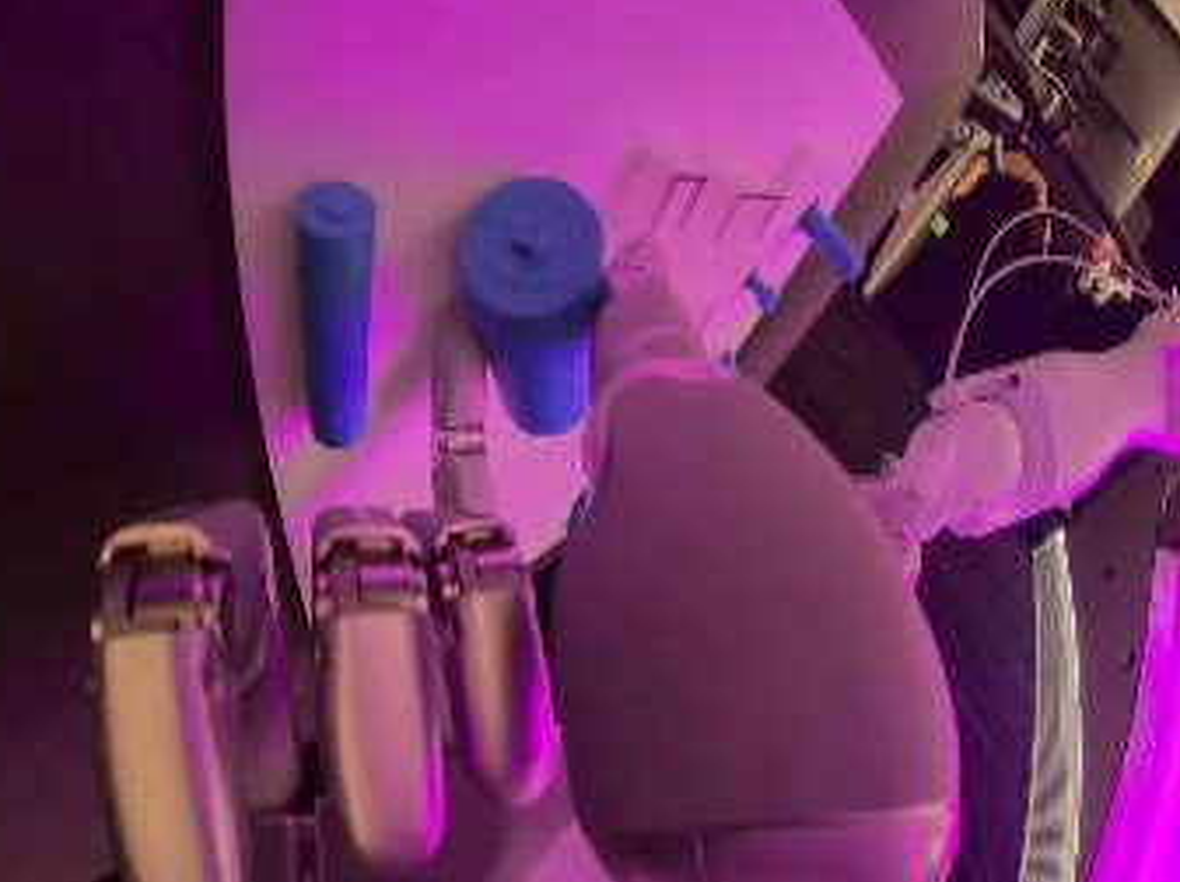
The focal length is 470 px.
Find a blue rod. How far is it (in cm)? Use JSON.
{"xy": [330, 309], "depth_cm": 7.9}
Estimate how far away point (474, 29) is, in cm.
7.3
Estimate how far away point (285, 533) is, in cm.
13.8
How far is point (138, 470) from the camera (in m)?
0.09
